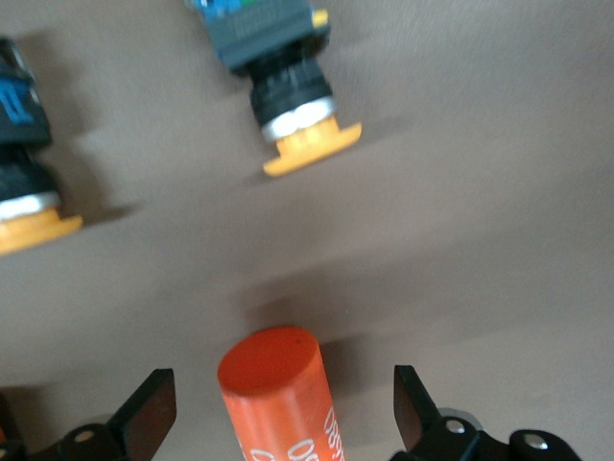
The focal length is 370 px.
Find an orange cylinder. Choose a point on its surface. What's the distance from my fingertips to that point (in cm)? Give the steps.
Where the fingertips would meet: pixel (286, 375), depth ~ 16.4 cm
Orange cylinder: pixel (271, 376), depth ~ 14.9 cm
Forward = object depth - fingertip depth = 14.9 - 16.4 = -1.5 cm
Right of the fingertips ~ -0.5 cm
Down from the fingertips ~ -0.5 cm
Straight-line distance = sqrt(forward**2 + right**2 + down**2) = sqrt((-1.5)**2 + (-0.5)**2 + (-0.5)**2) = 1.7 cm
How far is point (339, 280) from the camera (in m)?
0.174
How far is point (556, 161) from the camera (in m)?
0.155
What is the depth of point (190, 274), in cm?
17.3
